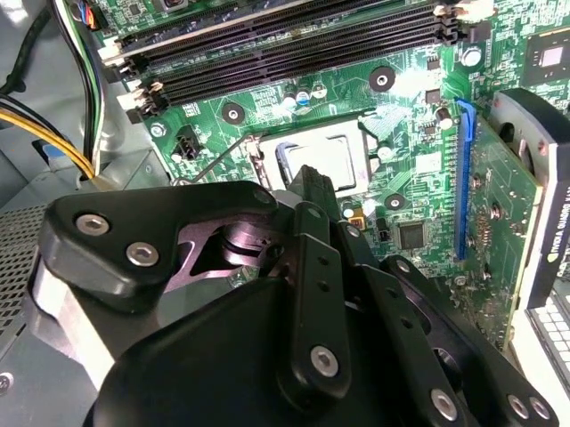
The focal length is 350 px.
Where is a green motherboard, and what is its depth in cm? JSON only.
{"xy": [404, 213], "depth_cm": 21.6}
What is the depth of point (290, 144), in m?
0.187
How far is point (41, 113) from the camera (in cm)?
20.2
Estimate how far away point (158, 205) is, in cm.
8.7
